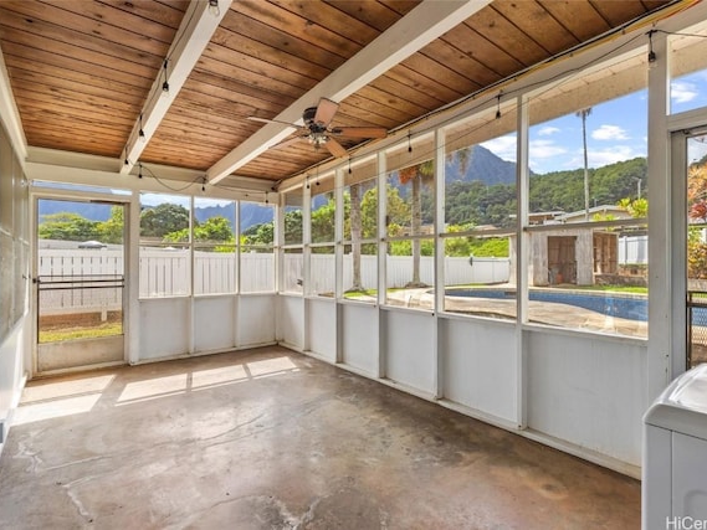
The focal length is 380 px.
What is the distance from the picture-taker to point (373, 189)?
15.6 ft

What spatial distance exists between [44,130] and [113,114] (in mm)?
1151

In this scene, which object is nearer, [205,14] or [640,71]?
[205,14]

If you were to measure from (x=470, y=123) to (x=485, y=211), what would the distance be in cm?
84

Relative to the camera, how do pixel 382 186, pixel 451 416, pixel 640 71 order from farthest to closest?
pixel 382 186, pixel 451 416, pixel 640 71

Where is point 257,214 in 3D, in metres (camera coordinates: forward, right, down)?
(6.65, -1.62, -0.87)

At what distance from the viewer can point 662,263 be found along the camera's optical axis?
2.25 metres

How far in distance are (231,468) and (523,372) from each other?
2.30m

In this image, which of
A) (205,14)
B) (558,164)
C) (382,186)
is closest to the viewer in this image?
(205,14)

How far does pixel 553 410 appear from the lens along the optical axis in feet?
9.50

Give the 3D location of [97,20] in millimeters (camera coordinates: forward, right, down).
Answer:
(2427, -1562, -1500)

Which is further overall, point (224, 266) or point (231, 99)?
point (224, 266)

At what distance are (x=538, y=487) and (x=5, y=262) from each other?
401 cm

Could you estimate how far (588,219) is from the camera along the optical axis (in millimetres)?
2718

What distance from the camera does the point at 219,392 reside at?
423 centimetres

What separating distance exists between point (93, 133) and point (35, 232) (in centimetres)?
160

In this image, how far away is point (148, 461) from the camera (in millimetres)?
2799

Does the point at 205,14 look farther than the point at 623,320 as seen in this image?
No

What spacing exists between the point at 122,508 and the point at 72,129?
4.00 metres

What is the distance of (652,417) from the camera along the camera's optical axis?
1.13 metres

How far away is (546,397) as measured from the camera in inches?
116

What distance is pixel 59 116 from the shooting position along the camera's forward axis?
157 inches

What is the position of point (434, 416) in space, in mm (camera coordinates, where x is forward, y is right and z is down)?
(3464, 740, 1379)
